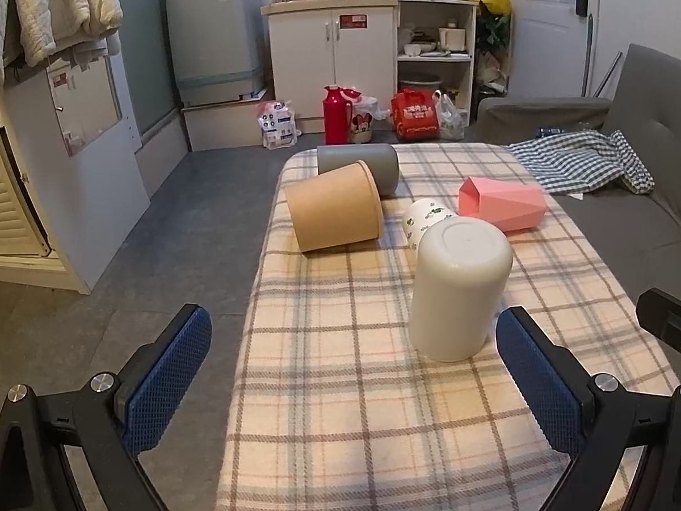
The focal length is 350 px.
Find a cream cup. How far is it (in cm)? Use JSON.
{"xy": [459, 288], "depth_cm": 21.9}
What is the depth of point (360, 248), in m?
0.389
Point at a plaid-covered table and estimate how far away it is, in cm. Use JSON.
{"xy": [365, 416], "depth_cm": 22.5}
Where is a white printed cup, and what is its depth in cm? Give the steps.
Location: (425, 214)
Edges: (405, 235), (440, 204)
Apparent size = sqrt((440 - 405)^2 + (235 - 204)^2) = 47 px
True size: about 4.8 cm
Depth = focal length * true size / apparent size = 350 * 4.8 / 47 = 35.7 cm
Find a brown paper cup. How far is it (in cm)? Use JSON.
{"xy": [334, 207], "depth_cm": 34.7}
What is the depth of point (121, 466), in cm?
4.0
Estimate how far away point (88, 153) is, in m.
1.027
